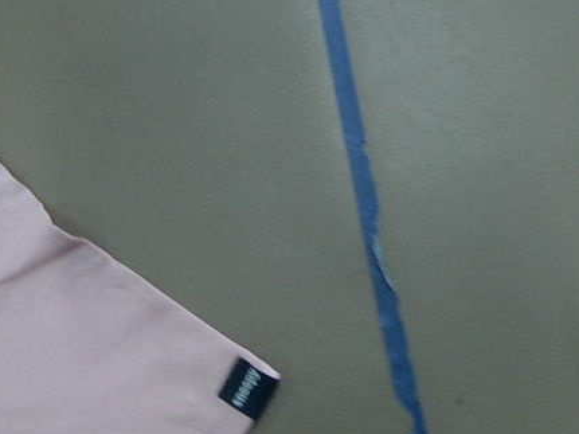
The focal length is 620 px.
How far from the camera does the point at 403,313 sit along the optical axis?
270 millimetres

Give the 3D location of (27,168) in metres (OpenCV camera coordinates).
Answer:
(-0.131, -0.024, 0.312)

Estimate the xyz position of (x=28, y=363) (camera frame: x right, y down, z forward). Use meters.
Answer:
(-0.120, 0.067, 0.285)

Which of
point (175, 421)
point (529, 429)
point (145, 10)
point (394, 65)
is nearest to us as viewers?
point (529, 429)

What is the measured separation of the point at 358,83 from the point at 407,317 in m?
0.113

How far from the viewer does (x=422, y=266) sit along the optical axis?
27.4 centimetres

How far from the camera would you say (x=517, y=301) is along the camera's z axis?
0.264m

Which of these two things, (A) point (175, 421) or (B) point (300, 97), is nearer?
(A) point (175, 421)

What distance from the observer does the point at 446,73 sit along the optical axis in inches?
11.55

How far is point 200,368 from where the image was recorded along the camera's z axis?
276mm

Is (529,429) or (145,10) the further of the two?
(145,10)

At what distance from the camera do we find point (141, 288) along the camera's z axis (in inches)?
11.38

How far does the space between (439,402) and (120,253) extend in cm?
16.0

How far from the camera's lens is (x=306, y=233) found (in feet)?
0.934

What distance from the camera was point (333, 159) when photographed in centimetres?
29.1

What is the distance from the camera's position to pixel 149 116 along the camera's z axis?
1.016ft

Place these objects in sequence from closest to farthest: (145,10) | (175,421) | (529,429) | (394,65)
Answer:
(529,429) < (175,421) < (394,65) < (145,10)

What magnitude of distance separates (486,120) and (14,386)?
24.8 cm

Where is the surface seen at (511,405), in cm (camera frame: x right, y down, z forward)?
(9.2, 7.8, 25.5)

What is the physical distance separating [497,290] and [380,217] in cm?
6.0

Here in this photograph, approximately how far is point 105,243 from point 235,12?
13.2cm

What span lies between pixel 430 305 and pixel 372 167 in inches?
2.69
